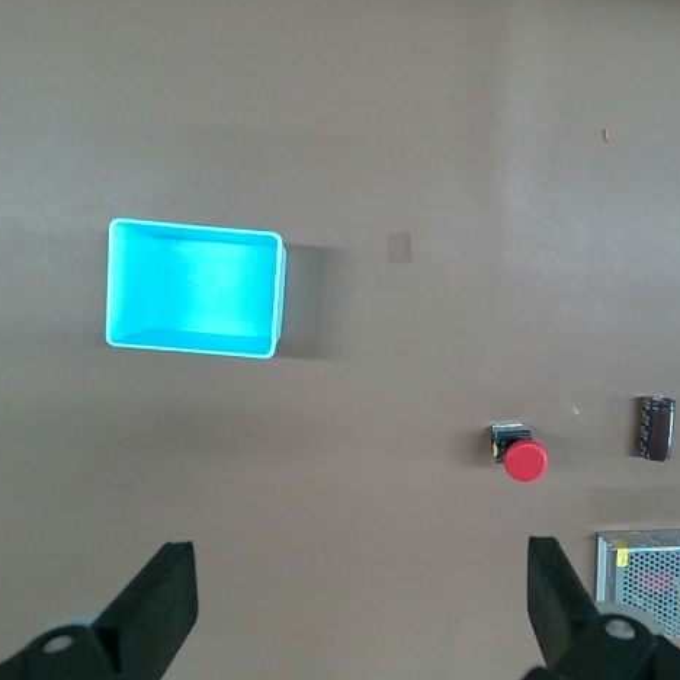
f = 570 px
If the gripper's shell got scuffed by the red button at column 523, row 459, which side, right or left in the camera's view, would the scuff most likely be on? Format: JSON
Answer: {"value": "right"}
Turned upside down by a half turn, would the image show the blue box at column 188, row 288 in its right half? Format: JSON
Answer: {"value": "yes"}
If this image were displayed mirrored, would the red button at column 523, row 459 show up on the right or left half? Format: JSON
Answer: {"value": "left"}
